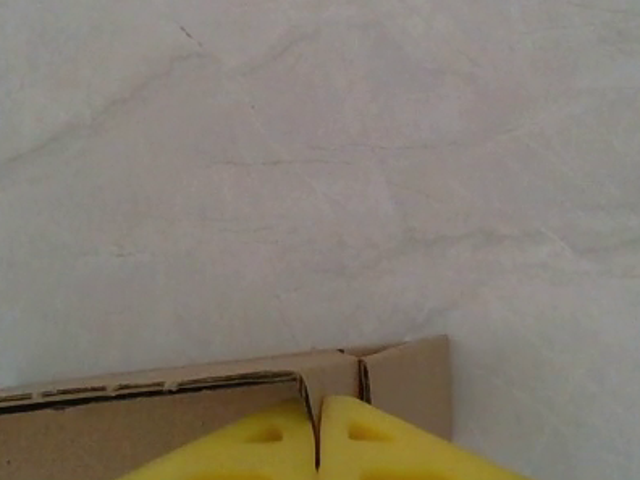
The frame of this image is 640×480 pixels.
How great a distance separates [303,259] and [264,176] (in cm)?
4.3

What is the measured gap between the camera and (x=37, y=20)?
34.3cm

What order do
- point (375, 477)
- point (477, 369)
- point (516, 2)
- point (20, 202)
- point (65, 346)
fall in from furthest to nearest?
1. point (20, 202)
2. point (65, 346)
3. point (516, 2)
4. point (477, 369)
5. point (375, 477)

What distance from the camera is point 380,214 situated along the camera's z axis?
10.61 inches

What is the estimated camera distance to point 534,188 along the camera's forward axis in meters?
0.254

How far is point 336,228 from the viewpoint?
0.274 meters

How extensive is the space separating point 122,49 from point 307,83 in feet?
0.350

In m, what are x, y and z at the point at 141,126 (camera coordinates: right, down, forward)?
(-0.089, -0.056, 0.310)

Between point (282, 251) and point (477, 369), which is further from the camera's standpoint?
point (282, 251)

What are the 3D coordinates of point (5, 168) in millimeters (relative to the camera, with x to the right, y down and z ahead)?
(-166, -38, 330)

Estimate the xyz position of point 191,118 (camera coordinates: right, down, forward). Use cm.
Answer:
(-6.2, -5.9, 30.3)

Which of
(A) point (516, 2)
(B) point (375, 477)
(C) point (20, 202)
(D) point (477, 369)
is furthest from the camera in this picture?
(C) point (20, 202)

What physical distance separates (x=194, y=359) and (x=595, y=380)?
162 millimetres

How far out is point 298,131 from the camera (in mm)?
287

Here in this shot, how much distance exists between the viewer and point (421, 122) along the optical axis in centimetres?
27.2

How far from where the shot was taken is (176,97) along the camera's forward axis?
1.011 ft

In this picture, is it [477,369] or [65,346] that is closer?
[477,369]

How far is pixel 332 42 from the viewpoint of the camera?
0.952 ft

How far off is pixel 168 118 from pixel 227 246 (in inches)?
2.88

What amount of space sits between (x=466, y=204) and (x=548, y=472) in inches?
4.09

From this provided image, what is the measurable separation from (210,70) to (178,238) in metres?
0.084

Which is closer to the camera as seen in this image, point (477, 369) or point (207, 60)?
point (477, 369)

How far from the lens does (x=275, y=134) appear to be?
0.950 ft
